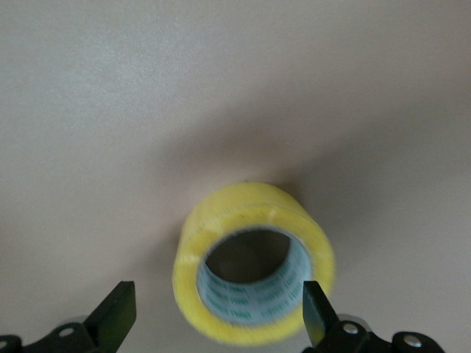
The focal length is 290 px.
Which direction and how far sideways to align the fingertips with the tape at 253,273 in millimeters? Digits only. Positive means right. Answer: +24
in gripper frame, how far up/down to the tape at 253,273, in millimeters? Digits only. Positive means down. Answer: +26
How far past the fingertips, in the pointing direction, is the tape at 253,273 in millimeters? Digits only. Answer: 79
